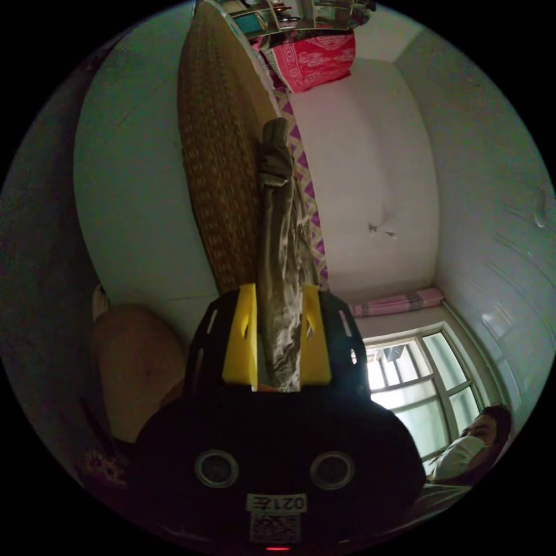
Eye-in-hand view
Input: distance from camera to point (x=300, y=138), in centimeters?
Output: 193.3 cm
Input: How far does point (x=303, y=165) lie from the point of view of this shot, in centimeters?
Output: 217.2 cm
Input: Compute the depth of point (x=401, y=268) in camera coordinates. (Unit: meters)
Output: 2.834 m
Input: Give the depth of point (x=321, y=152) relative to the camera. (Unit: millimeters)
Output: 2036 mm
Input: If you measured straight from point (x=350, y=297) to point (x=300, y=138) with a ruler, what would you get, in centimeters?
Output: 320.4 cm
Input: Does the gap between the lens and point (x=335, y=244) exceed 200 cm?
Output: Yes
